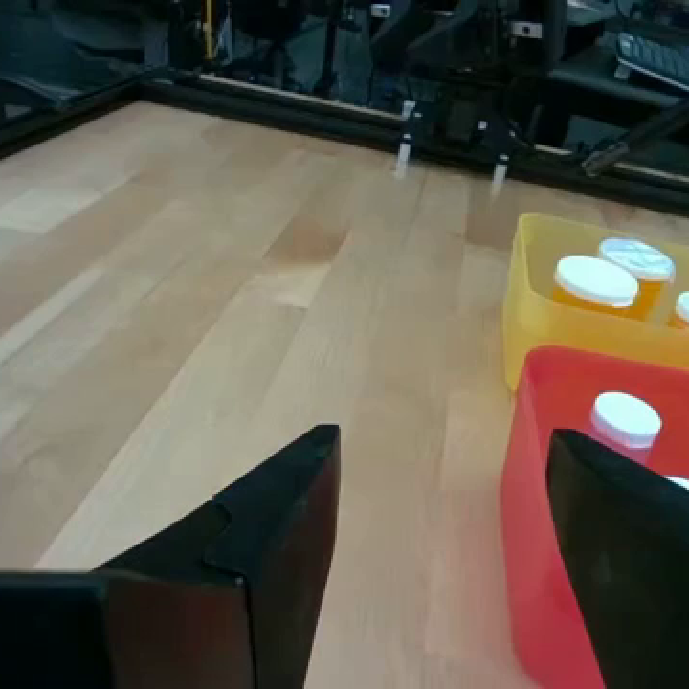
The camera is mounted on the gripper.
What move in the plane perpendicular to the gripper's axis makes the tool tip face the red bin seen at 531,548 head-on?
(A) left by 0.039 metres / up by 0.084 metres
(B) right by 0.039 metres / up by 0.084 metres
(C) left by 0.039 metres / down by 0.084 metres
(D) right by 0.039 metres / down by 0.084 metres
(D)

Distance between end-effector fingertips and the yellow bin seen at 538,326?
(A) 0.223 metres
(B) 0.123 metres
(A)

How far in the gripper's pointing direction does the red bin seen at 531,548 lie beyond the fingertips?
(A) 0.251 metres
(B) 0.146 metres
(C) 0.085 metres
(D) 0.049 metres
(C)

